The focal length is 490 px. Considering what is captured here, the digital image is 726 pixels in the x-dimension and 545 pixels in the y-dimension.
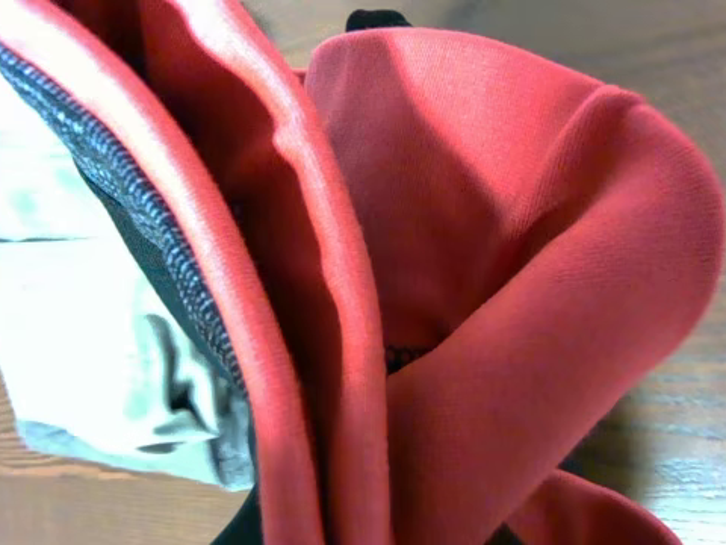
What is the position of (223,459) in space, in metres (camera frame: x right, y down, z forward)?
(-0.090, 0.120, 0.315)

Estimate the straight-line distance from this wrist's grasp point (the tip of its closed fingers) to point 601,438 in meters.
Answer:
0.20

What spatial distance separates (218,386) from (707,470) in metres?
0.25

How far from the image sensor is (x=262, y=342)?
2.53 inches

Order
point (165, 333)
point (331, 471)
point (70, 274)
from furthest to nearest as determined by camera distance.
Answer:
1. point (70, 274)
2. point (165, 333)
3. point (331, 471)

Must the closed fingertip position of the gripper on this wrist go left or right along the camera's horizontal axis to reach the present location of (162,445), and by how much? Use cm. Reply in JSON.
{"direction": "left", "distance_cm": 11.7}

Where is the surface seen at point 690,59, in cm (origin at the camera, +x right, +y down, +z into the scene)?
(15.9, -10.3, 23.4)

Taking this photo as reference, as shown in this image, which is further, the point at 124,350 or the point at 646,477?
the point at 124,350

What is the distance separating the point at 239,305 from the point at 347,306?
14 mm

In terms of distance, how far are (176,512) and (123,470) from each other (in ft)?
0.22

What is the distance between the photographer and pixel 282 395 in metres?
0.06

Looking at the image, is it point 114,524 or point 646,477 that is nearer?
point 646,477

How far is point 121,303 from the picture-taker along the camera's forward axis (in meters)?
0.30

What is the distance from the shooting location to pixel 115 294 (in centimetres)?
30.1

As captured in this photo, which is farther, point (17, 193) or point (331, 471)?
point (17, 193)

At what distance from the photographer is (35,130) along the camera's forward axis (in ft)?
1.14

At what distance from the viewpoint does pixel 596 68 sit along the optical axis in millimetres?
253

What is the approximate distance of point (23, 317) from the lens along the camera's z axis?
35.0cm

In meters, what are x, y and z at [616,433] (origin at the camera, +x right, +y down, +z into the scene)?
(0.126, 0.080, 0.241)

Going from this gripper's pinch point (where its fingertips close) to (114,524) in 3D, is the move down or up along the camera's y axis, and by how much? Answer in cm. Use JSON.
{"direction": "down", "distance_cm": 17.9}

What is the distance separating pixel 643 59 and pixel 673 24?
2.0cm

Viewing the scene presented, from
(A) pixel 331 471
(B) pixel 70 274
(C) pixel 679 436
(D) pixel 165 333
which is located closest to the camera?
(A) pixel 331 471

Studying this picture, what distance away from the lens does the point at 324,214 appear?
7.0 centimetres

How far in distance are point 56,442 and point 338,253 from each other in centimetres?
44.5

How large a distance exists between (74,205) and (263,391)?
323 mm

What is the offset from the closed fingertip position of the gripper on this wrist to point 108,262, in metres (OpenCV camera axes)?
(-0.159, -0.040, 0.212)

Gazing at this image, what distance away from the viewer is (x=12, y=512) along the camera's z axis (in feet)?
1.59
